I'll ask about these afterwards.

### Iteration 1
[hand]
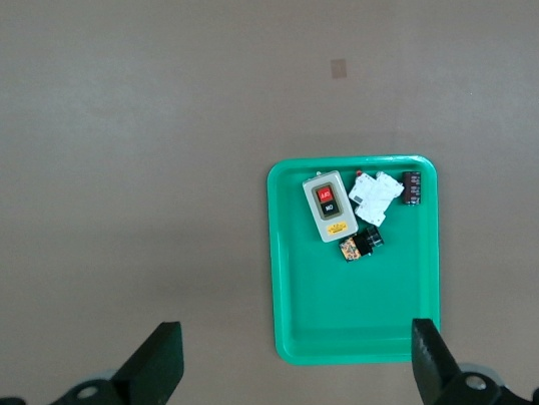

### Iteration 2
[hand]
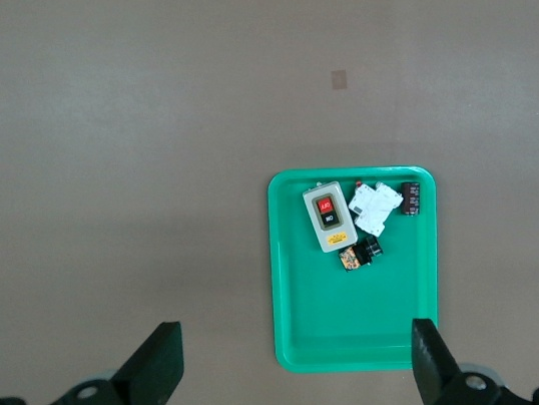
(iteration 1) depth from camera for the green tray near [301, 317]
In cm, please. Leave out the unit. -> 64.2
